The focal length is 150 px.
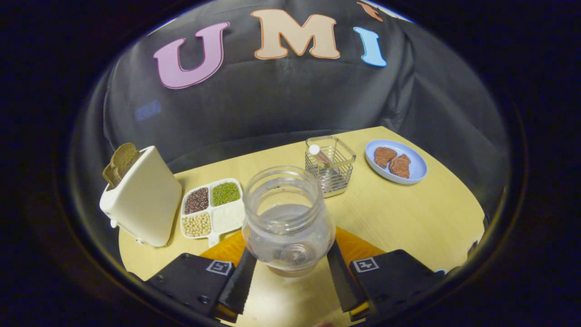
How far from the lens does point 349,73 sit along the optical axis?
1.699 ft

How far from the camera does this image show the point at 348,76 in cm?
52.6

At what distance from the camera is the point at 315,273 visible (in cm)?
17.3

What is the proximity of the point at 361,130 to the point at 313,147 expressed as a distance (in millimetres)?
512

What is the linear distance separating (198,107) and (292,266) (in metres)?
0.559

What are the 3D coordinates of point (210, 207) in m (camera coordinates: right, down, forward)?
(-0.164, 0.088, 0.252)

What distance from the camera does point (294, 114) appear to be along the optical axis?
0.559 metres

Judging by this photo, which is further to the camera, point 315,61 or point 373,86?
point 373,86

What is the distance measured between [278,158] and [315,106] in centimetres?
33.7

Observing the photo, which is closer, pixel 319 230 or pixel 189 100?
pixel 319 230

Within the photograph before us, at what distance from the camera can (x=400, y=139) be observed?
521 millimetres

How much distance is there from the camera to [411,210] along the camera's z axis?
248mm

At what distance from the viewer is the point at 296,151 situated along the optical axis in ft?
1.446

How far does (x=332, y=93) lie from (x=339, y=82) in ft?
0.236

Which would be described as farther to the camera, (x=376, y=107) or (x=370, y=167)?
(x=376, y=107)

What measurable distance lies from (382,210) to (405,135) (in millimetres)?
953

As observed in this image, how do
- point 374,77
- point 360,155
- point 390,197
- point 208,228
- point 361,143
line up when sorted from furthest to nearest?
point 374,77, point 361,143, point 360,155, point 390,197, point 208,228

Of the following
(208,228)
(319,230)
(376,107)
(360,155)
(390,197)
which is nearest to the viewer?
(319,230)

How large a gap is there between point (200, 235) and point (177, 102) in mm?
491

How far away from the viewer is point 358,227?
240 millimetres

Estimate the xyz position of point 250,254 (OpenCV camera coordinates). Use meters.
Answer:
(-0.033, 0.076, 0.094)

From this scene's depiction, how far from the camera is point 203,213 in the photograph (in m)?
0.242

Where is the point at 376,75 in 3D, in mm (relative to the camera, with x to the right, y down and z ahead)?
(446, -583, 558)
